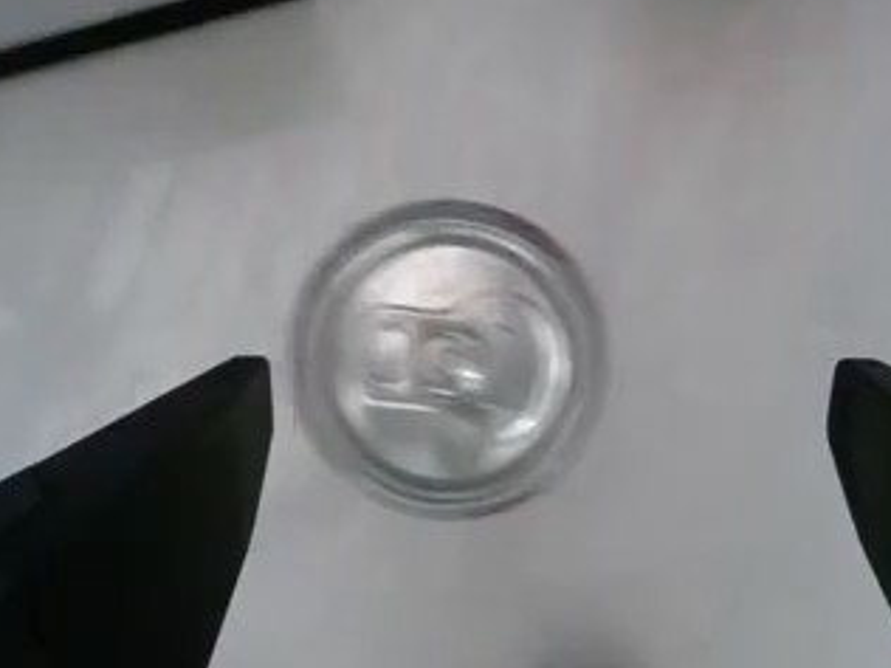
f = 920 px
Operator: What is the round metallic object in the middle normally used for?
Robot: Holding a drink
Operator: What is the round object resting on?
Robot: The round object is on a pale grey or white surface.
Operator: Width across the object located at (449, 353), please. Roughly is fine.
Robot: 6 centimeters
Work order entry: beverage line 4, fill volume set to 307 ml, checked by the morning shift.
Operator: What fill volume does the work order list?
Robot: The work order lists a fill volume of 307 ml.
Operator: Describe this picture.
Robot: A blurry view from above shows the silvery top of a can on a pale surface, with black gripper fingers at the left and right edges.
